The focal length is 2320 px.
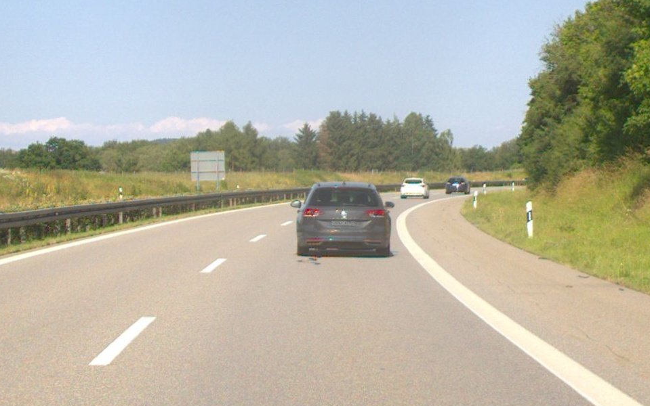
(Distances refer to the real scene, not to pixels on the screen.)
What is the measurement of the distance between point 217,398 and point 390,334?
632 cm

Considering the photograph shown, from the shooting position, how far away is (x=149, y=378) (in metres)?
17.1

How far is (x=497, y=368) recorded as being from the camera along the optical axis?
1828 centimetres

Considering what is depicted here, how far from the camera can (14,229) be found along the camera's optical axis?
47.0 m

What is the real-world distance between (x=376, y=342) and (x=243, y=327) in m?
2.32

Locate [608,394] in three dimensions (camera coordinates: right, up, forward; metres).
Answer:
(1.98, -1.32, 16.19)

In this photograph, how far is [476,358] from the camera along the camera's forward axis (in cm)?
1905

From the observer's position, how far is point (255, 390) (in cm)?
1626

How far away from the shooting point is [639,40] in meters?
77.5

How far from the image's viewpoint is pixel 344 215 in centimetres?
4190

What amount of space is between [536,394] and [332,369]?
7.75 ft

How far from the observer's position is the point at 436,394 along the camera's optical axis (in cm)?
1602

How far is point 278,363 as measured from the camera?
18651 mm

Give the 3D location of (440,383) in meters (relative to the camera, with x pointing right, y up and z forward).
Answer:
(0.84, -1.30, 16.87)

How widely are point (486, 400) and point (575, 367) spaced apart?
9.87ft

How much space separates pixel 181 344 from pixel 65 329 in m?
2.23

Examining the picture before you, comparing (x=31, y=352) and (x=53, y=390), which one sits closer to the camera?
(x=53, y=390)

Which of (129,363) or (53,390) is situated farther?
(129,363)

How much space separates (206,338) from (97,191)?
45.6 metres

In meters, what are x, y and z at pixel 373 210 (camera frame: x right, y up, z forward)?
(0.86, -0.14, 41.82)
